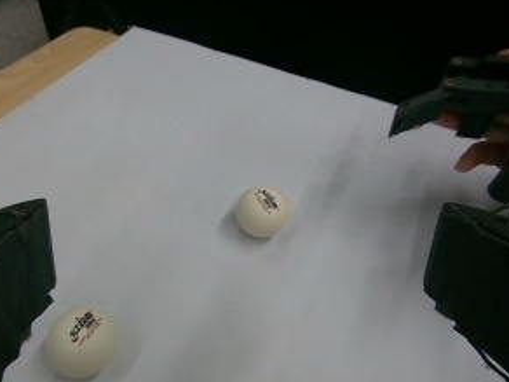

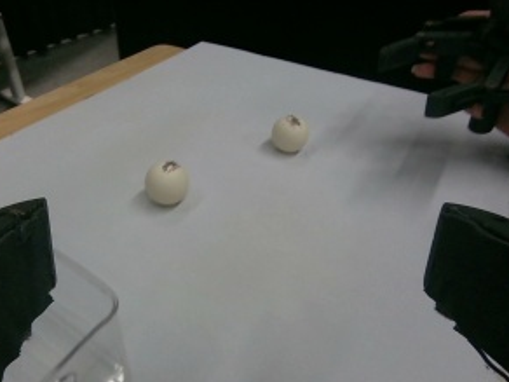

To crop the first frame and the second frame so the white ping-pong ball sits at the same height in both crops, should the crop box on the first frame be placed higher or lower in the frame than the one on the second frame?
lower
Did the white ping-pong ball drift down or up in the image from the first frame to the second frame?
up
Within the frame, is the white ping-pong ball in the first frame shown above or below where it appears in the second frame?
below
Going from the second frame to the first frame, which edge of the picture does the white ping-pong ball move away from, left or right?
right
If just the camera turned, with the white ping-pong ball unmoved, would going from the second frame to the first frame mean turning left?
no
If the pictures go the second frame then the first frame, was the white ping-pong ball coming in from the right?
yes
